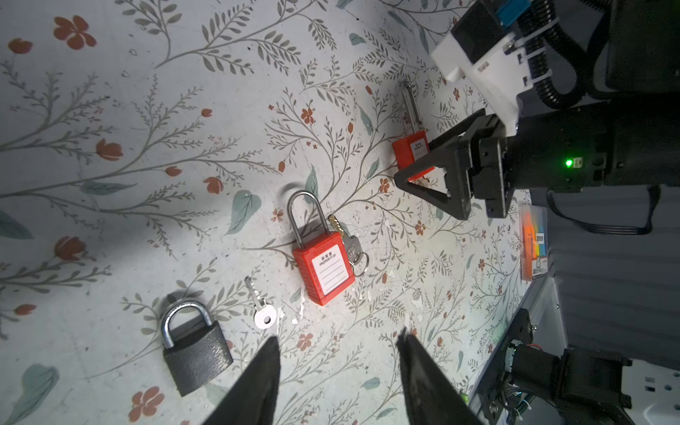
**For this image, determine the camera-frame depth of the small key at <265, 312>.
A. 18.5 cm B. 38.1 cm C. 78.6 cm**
A. 18.5 cm

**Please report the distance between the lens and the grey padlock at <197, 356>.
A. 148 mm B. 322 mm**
A. 148 mm

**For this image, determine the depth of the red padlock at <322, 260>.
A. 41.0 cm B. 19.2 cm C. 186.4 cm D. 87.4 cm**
B. 19.2 cm

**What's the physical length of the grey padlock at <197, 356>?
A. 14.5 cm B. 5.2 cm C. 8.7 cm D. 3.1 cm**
B. 5.2 cm

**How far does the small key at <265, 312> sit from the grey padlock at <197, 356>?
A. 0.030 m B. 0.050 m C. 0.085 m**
B. 0.050 m

